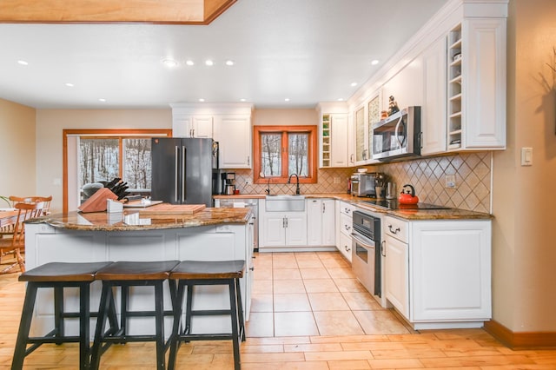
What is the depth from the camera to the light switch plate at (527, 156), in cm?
201.8
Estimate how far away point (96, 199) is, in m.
2.465
